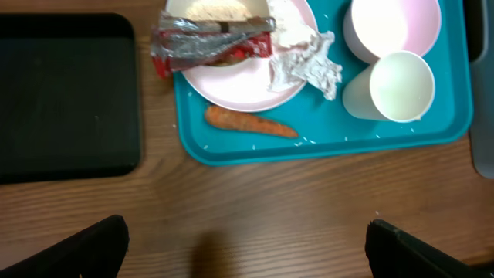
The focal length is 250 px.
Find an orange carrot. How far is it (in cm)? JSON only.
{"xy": [251, 123], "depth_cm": 31.3}
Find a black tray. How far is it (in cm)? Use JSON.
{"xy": [66, 92], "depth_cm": 30.9}
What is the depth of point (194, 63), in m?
0.259
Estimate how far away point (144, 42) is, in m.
0.324
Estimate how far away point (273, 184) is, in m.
0.340
